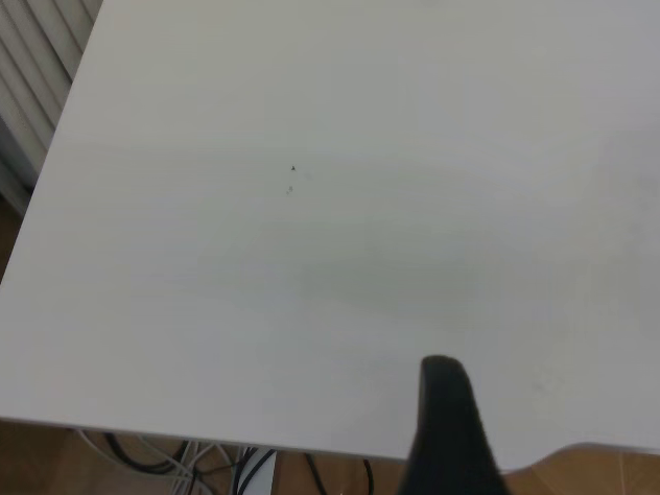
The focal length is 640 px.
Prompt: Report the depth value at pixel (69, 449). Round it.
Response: Looks like 131 centimetres.

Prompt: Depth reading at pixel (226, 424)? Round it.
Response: I'd estimate 46 centimetres.

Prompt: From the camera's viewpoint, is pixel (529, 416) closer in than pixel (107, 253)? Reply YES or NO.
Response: YES

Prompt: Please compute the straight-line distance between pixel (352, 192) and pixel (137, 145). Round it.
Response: It comes to 20 centimetres.

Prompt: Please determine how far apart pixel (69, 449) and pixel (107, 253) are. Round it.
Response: That's roughly 95 centimetres.

